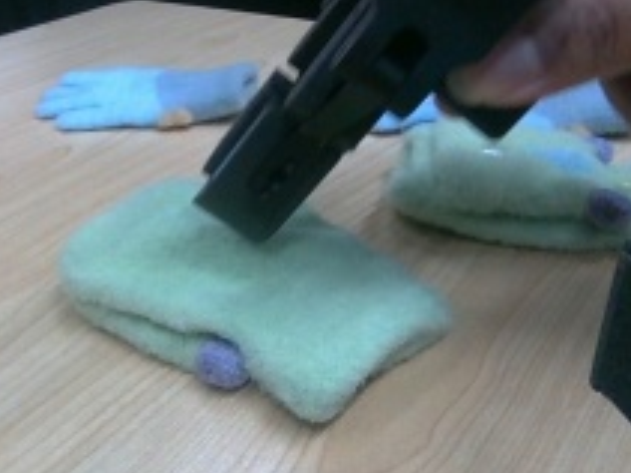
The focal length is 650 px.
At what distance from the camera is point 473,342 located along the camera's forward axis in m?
0.20

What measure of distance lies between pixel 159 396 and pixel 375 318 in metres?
0.06

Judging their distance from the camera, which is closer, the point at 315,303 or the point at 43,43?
the point at 315,303

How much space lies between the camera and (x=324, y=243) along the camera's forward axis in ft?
0.69

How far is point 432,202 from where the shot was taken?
0.25 metres

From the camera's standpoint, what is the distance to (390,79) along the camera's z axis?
0.14m

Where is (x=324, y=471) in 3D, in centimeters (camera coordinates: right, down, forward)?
(0.2, 5.7, 16.0)

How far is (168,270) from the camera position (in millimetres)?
196

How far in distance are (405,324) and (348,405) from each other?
0.088 ft

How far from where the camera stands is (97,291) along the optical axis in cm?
19.2

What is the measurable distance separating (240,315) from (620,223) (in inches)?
5.60

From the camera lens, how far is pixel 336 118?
0.15m

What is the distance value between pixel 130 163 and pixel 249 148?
0.15 meters

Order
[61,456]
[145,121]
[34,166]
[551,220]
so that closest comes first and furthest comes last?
[61,456]
[551,220]
[34,166]
[145,121]

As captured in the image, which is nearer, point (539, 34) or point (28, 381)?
point (539, 34)

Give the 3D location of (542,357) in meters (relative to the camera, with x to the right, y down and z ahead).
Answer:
(0.065, 0.035, 0.198)

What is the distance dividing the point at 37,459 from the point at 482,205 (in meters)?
0.17

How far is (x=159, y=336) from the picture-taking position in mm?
192

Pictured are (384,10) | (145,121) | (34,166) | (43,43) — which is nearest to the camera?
(384,10)

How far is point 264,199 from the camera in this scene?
0.589 ft

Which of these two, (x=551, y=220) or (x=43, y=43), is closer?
(x=551, y=220)

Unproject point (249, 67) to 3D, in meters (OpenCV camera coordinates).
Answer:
(-0.038, -0.094, 0.362)

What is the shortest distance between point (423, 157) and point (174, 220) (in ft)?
0.34
